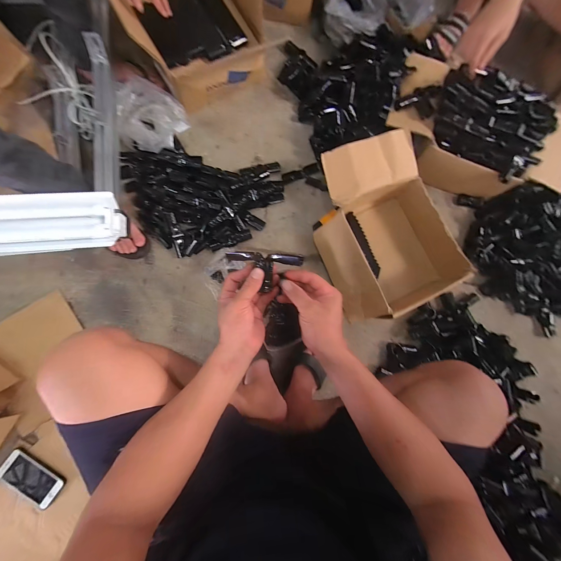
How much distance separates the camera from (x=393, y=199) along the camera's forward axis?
0.843 m

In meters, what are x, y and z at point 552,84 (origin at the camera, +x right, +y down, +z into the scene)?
(1.156, -0.834, 1.057)

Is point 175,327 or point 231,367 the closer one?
point 231,367

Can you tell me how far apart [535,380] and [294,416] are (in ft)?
2.869

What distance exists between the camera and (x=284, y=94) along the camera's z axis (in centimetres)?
88.4

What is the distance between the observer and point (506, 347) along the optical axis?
0.757 m

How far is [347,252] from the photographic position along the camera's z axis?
0.698m

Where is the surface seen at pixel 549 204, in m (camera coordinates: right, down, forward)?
(0.890, -0.253, 0.823)

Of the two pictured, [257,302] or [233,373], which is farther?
[257,302]

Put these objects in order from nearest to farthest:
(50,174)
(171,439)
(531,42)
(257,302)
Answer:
(171,439)
(257,302)
(50,174)
(531,42)

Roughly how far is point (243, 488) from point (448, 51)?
1.465 metres

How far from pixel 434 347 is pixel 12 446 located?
3.914ft

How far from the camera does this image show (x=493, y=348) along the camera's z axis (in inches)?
30.30

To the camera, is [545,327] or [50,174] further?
[545,327]

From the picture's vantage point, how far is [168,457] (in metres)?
0.322

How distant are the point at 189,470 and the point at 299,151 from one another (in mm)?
879

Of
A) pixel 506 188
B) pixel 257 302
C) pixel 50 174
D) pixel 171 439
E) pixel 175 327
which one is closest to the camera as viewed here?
pixel 171 439

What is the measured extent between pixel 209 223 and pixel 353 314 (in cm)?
50.4

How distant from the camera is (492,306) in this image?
816mm

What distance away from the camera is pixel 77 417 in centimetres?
32.1

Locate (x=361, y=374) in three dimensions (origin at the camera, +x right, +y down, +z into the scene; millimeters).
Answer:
(120, 138, 367)

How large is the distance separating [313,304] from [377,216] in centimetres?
62.9

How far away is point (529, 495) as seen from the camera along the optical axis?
2.420ft
